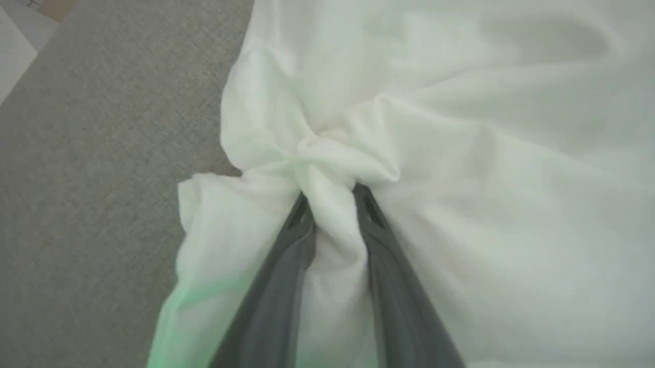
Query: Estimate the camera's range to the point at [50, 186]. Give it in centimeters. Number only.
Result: 11.5
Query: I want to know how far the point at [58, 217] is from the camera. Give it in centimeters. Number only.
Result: 11.5
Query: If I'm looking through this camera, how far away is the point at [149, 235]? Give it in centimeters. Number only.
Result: 11.2
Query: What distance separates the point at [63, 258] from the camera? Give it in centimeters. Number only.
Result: 11.4
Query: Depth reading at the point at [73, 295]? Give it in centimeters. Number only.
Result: 11.4
